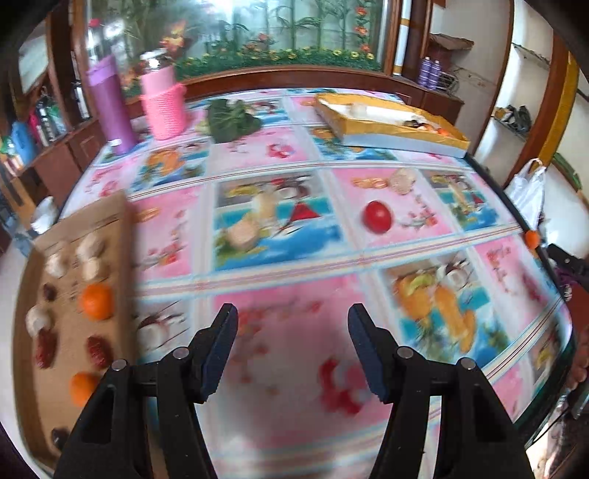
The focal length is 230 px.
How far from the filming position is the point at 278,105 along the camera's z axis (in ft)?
1.410

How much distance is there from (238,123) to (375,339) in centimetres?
38.1

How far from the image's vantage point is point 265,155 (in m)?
0.302

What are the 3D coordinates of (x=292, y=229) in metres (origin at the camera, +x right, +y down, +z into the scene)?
(-0.001, -0.018, 0.221)

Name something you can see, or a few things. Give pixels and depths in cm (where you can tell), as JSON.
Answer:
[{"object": "purple flask", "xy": [109, 107]}, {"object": "green leaf", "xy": [232, 118], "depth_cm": 32.8}, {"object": "yellow box", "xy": [390, 125], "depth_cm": 28.9}, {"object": "red tomato", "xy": [376, 216], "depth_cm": 20.5}, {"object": "cardboard tray", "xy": [110, 228], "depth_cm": 21.6}, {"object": "pink jar", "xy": [162, 101], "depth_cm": 29.4}]

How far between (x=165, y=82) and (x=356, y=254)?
422mm

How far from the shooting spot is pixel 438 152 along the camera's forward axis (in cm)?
33.9

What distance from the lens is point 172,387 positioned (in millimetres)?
56

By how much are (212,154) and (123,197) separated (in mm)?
153

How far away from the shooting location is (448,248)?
21.1 cm

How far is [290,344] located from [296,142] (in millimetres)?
293

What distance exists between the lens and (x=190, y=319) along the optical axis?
164 mm

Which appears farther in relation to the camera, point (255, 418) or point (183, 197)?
point (183, 197)

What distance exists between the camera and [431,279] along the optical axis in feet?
0.619

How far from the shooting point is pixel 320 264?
0.652 feet

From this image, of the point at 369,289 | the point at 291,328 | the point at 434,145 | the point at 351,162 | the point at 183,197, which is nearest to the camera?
the point at 291,328

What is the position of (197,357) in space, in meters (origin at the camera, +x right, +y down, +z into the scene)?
(-0.038, 0.043, 0.075)

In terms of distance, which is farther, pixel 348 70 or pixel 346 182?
pixel 348 70
